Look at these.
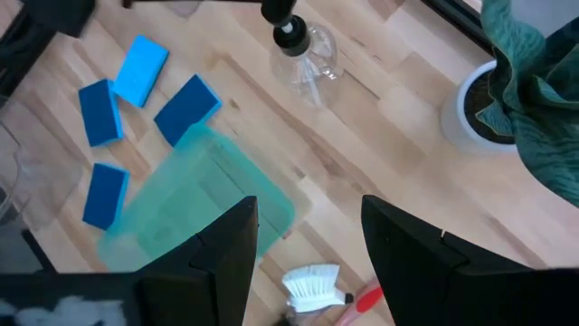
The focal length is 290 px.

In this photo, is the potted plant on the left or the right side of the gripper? right
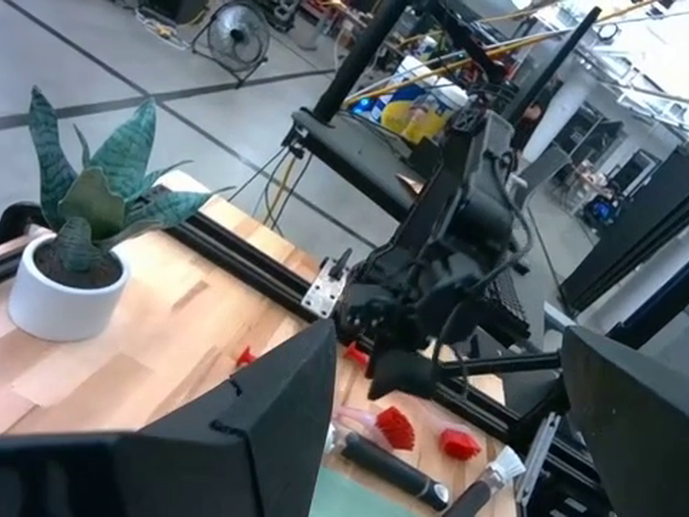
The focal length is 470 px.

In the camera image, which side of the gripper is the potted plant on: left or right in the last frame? left
